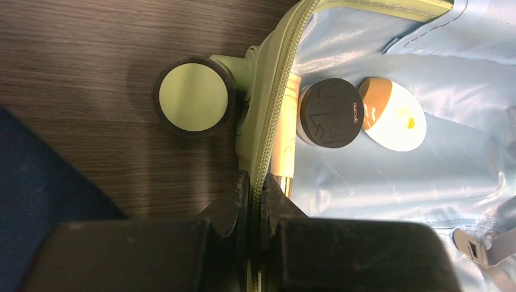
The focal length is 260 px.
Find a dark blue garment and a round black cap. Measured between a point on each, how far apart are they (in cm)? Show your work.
Dark blue garment: at (48, 197), depth ≈ 18.4 cm
Round black cap: at (332, 104), depth ≈ 22.5 cm
Offset across the image ≈ 22.4 cm
Depth offset = 22.5 - 18.4 = 4.1 cm
Straight-line distance = √(offset across the image² + depth offset²) = √(22.4² + 4.1²) = 22.8 cm
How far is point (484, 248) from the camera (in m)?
0.333
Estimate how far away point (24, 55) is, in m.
0.180
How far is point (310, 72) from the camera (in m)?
0.227
